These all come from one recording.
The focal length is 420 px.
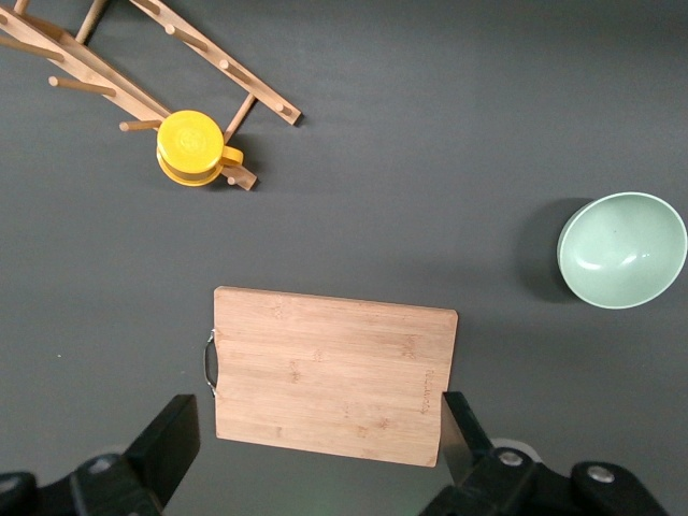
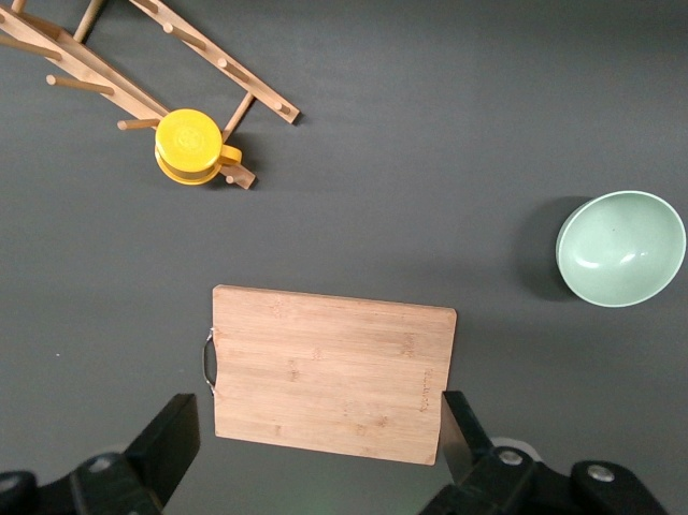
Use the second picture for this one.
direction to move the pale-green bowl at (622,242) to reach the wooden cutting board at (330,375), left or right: left
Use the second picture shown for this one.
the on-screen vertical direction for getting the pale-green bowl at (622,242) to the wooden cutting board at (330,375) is down
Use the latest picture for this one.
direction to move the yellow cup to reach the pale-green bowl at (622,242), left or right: right
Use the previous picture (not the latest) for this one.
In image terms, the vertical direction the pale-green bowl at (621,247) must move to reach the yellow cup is up.
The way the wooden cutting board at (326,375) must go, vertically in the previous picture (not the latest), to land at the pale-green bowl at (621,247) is up.
